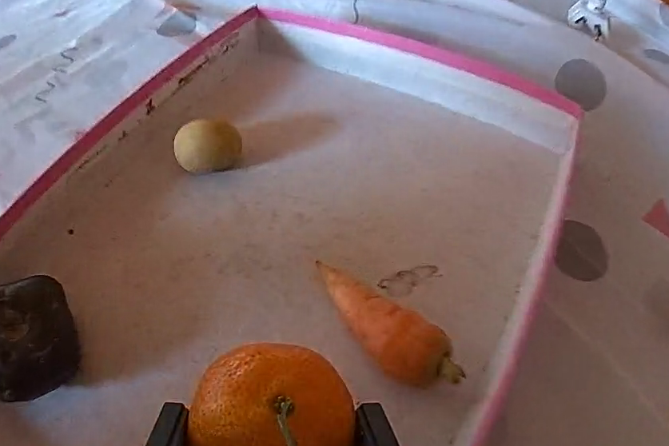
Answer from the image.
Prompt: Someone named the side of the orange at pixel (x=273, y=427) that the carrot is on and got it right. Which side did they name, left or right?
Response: Right.

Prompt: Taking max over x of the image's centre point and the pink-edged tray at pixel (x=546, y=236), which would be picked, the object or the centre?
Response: The object.

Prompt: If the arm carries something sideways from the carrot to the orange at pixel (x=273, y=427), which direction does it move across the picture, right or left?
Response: Left.

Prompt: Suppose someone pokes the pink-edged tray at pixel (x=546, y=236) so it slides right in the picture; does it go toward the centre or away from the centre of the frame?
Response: Away from the centre.

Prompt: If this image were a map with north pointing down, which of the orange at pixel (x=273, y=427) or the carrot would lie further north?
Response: The orange.

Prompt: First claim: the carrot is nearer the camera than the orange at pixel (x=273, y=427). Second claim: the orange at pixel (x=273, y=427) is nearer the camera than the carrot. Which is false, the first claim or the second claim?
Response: The first claim.

